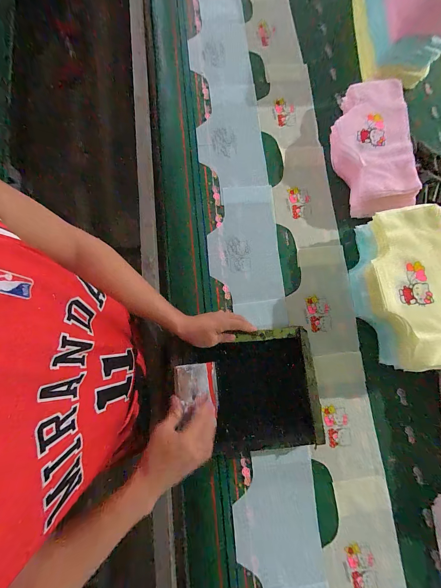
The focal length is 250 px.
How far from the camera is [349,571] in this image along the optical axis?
477 millimetres

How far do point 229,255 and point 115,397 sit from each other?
36.8cm

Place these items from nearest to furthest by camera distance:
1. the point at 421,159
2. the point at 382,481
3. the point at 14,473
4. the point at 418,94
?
1. the point at 14,473
2. the point at 382,481
3. the point at 421,159
4. the point at 418,94

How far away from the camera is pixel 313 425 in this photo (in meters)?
0.484

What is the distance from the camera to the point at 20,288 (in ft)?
0.684

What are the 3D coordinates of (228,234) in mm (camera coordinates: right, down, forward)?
(20, -140, 589)

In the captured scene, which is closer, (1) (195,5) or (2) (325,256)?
(2) (325,256)

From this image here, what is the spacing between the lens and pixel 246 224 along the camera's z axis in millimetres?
597

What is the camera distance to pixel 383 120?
0.586m

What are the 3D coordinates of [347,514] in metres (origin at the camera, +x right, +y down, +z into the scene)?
(0.252, 0.436, 0.496)

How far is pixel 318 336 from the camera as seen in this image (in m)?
0.561

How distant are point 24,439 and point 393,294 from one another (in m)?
0.581

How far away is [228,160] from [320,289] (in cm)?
38.9

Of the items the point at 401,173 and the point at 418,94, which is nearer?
the point at 401,173

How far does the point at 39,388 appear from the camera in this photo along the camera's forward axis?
0.240 metres

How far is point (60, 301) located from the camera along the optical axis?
9.99 inches

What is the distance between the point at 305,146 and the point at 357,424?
0.671 meters

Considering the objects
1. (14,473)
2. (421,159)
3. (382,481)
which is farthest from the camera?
(421,159)

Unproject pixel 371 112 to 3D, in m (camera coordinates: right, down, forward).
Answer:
(0.355, -0.427, 0.589)

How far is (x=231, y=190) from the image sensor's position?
23.98 inches

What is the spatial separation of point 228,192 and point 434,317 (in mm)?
498

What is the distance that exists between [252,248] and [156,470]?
462 millimetres

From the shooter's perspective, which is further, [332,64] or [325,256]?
[332,64]
